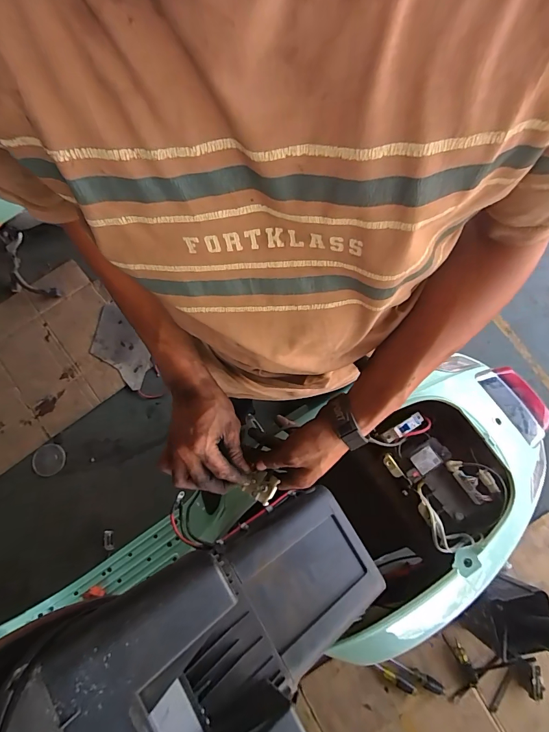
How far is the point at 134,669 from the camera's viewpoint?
0.35 metres

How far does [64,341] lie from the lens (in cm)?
149.8

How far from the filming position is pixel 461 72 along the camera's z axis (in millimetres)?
147

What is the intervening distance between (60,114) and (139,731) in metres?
0.48

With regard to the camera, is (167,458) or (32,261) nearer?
(167,458)

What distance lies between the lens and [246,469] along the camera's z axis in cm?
44.3

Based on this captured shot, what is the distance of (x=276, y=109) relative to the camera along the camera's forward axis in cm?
16.9

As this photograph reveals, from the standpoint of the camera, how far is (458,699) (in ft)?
3.75

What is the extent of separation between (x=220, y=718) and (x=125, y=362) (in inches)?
49.32

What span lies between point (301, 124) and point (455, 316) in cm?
24.7

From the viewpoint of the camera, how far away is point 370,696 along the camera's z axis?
1.16m

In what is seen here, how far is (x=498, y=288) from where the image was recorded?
1.097ft

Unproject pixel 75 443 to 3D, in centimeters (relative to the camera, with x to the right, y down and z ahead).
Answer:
(-75.1, 29.6, 138.6)

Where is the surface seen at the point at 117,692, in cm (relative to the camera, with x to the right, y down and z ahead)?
(-14.5, 30.4, 33.3)

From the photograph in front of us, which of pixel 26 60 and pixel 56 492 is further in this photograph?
pixel 56 492

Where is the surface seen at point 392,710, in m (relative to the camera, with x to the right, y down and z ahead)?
(0.375, 1.092, 1.139)

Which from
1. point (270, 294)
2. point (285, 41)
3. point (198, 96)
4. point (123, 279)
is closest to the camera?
point (285, 41)

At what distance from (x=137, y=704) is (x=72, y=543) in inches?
45.20

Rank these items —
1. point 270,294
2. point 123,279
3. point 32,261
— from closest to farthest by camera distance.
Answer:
point 270,294 < point 123,279 < point 32,261

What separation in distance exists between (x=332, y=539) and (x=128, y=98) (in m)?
0.58

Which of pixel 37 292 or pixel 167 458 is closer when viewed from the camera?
pixel 167 458

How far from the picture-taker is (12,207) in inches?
43.18

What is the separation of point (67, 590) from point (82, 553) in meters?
0.39
